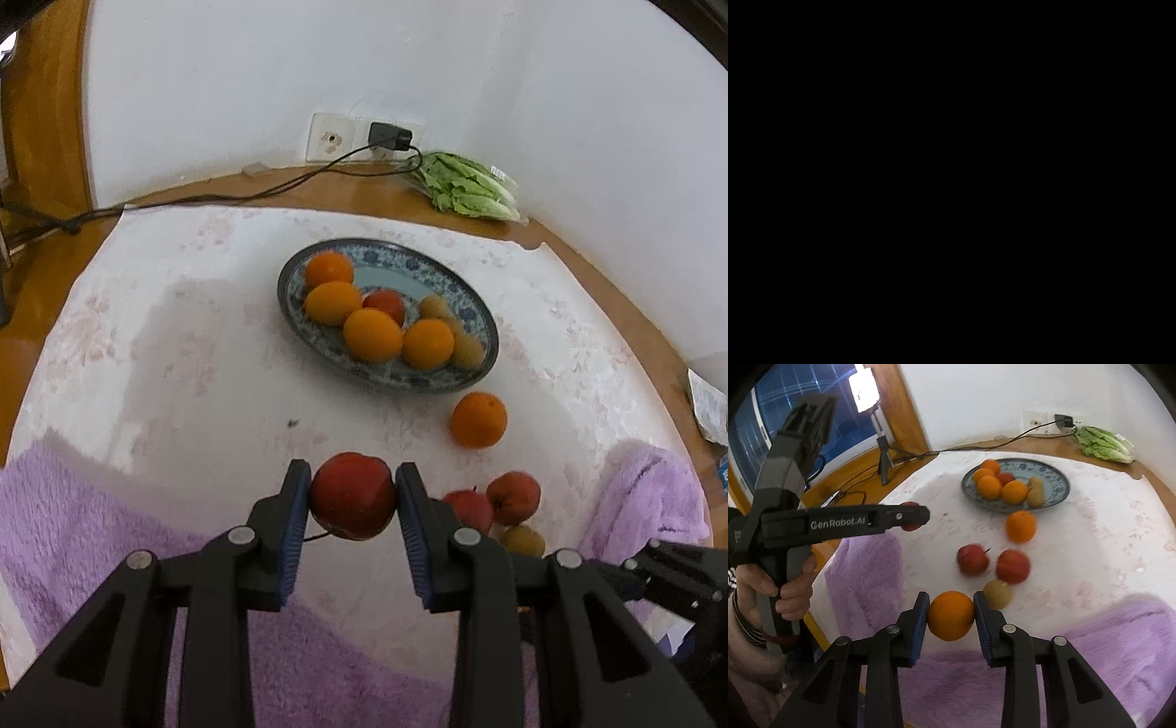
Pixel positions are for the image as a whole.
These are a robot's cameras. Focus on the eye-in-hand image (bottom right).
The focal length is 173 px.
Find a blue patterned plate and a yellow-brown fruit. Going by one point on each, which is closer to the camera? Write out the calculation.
Blue patterned plate: at (1056, 481), depth ≈ 22.8 cm
Yellow-brown fruit: at (998, 594), depth ≈ 13.2 cm
Compare the depths: 13.2 < 22.8
Closer: yellow-brown fruit
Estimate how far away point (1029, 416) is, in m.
0.392
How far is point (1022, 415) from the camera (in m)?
0.398
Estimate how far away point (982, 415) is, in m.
0.413
